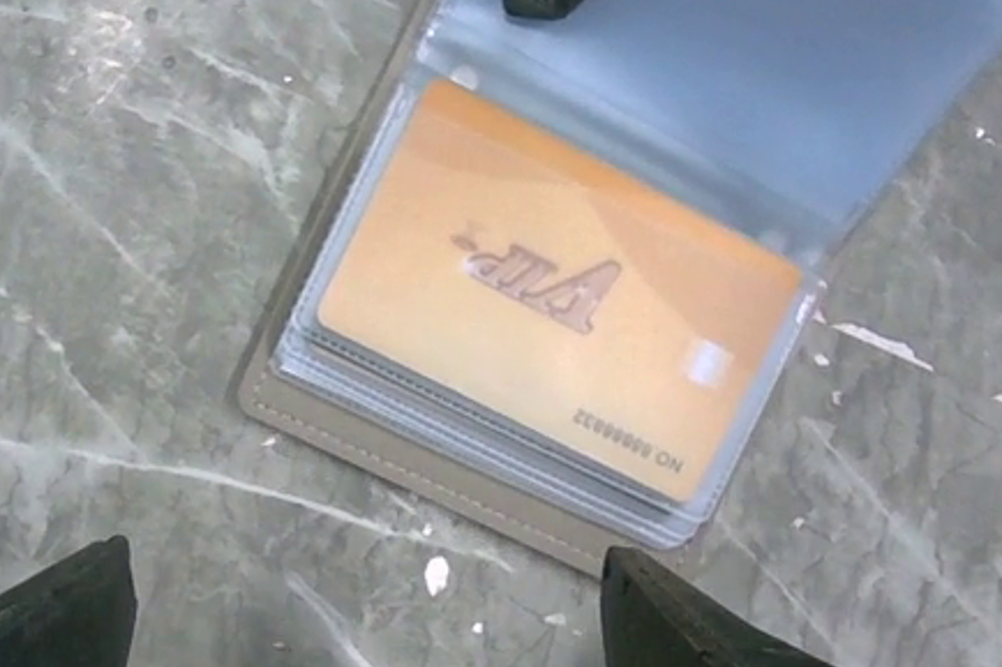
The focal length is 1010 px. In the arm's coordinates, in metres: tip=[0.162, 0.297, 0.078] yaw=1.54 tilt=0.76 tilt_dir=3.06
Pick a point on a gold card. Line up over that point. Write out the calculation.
Gold card: pixel (534, 282)
Where the gripper would land: (358, 496)
Error right in the image ≈ 0.036 m
Error up in the image ≈ 0.045 m
Image right, in the arm's axes = (cos(yaw), sin(yaw)) = (cos(1.54), sin(1.54)) = (0.031, 1.000)
Image up, in the arm's axes = (-sin(yaw), cos(yaw)) = (-1.000, 0.031)
Move = error right × image right + error up × image up = 0.036 × (0.031, 1.000) + 0.045 × (-1.000, 0.031) = (-0.044, 0.037) m
New position = tip + move = (0.162, 0.297) + (-0.044, 0.037) = (0.118, 0.334) m
Length of the move = √((-0.044)² + 0.037²) = 0.057 m
Lined up before moving (within 0.02 m)? 0.057 ≥ 0.02, so no
